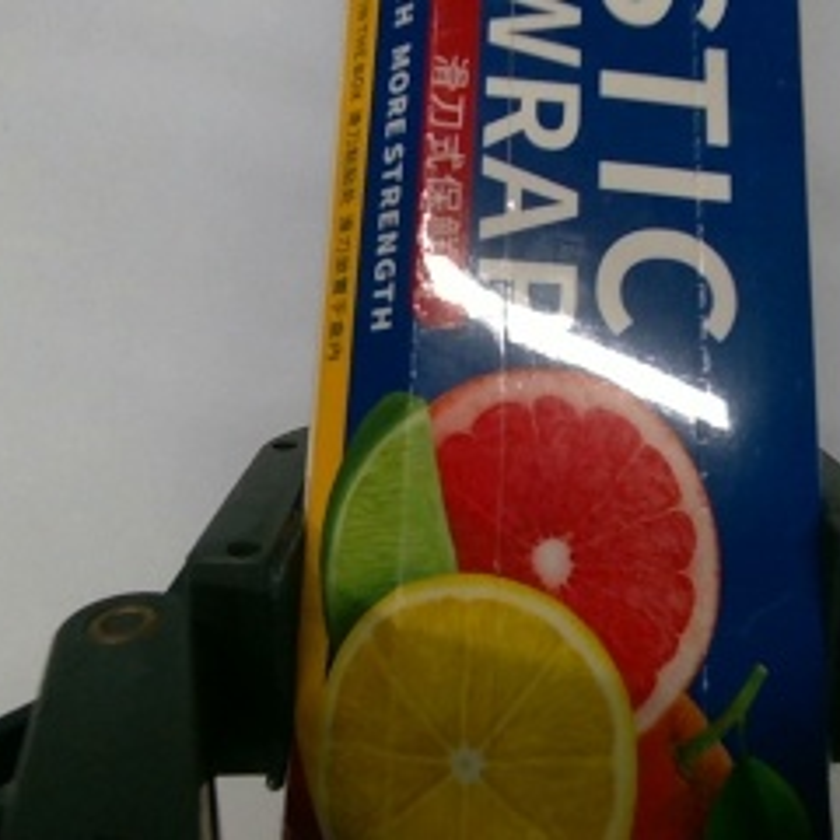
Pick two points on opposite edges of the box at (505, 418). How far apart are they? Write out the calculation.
Actual size ~ 4.9 cm
Edge pixels: (316, 418), (813, 418)
Size in the image = 813 - 316 = 497 px
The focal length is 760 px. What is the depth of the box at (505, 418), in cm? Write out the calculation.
Distance = focal length * actual size / size in the image = 760 * 4.9 / 497 = 7.5 cm
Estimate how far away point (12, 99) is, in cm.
15.2
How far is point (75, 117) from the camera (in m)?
0.151
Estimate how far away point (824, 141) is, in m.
0.148
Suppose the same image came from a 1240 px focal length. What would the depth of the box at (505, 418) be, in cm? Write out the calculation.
Distance = focal length * actual size / size in the image = 1240 * 4.9 / 497 = 12.2 cm
